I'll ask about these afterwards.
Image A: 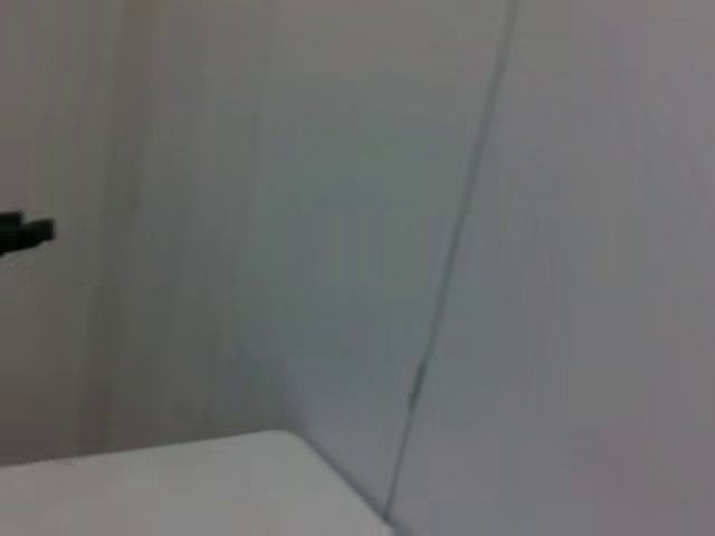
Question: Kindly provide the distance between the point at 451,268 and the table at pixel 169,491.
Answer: ~13.1 inches

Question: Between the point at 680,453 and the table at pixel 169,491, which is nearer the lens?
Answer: the point at 680,453

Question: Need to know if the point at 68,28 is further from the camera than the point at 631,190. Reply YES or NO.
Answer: YES

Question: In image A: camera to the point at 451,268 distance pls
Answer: ~23.6 inches

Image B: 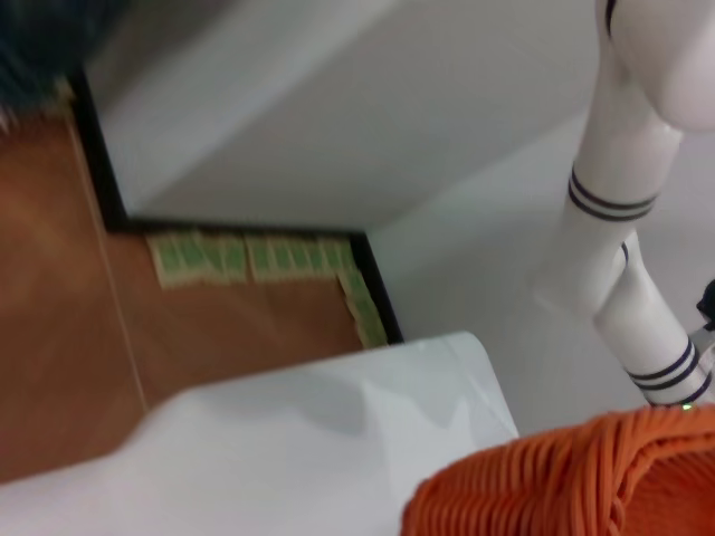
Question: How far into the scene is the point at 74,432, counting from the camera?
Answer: ~45.6 inches

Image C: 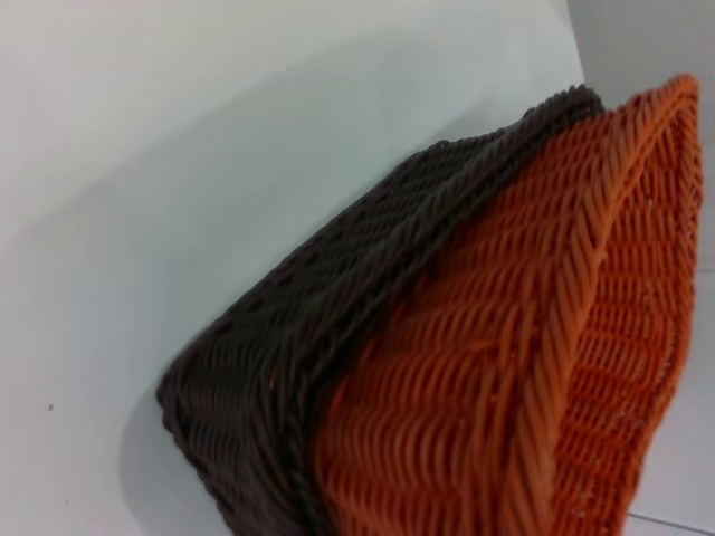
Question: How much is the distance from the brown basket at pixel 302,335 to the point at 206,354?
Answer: ~2.8 inches

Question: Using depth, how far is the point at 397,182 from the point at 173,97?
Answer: ~5.0 inches

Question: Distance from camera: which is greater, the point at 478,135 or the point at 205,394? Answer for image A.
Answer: the point at 205,394

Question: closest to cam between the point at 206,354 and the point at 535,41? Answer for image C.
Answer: the point at 206,354

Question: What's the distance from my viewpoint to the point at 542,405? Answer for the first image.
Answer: ~21.1 inches

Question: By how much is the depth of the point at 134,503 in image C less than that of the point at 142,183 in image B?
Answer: 42.7 inches

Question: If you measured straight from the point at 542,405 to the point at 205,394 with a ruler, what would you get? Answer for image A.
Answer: ~22.1 inches

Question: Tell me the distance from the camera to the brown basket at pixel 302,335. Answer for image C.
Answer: ~8.5 inches

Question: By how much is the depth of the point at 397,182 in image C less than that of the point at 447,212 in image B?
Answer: 57.3 inches

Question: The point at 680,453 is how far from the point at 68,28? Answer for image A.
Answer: ~41.5 inches

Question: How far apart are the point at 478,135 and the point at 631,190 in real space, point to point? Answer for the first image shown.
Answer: ~5.7 inches

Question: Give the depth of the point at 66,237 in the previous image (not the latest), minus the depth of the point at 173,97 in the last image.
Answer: 39.9 inches

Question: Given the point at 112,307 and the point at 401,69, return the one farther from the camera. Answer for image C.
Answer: the point at 401,69

